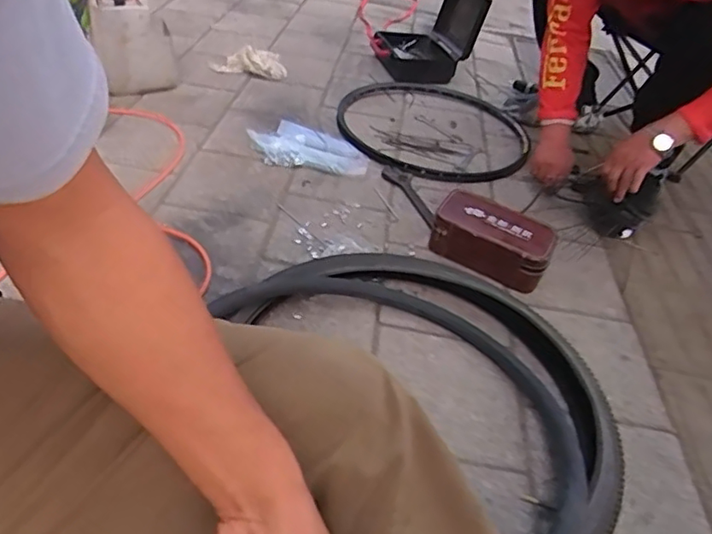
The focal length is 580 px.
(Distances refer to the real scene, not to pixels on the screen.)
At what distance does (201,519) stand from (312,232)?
0.815 metres

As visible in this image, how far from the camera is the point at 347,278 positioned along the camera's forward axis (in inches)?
43.11

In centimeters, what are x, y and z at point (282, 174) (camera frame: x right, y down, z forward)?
(-17.7, -22.2, 137.1)

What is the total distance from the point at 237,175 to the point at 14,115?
1090 millimetres

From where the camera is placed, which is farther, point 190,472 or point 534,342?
point 534,342

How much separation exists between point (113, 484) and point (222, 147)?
1116 millimetres

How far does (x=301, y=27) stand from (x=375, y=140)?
777 mm

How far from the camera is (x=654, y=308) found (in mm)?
1169

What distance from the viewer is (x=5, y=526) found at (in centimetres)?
37.4

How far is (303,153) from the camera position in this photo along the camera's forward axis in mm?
1434

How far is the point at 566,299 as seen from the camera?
1160 millimetres

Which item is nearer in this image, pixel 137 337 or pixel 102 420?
pixel 137 337

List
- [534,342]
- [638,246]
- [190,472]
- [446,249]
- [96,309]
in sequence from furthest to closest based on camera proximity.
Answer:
[638,246] > [446,249] > [534,342] > [190,472] > [96,309]

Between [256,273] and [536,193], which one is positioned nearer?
[256,273]

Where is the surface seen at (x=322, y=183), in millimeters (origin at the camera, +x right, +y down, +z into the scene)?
(-82, -202, 1376)

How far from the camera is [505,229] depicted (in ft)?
3.789

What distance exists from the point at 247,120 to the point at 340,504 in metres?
1.259

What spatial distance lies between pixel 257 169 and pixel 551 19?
763 mm

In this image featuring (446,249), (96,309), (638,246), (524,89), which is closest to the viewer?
(96,309)

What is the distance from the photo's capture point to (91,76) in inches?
12.75

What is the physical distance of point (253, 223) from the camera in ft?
3.947

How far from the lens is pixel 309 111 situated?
1614 mm

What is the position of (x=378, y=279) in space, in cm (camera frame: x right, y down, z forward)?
(4.2, 2.2, 110.7)
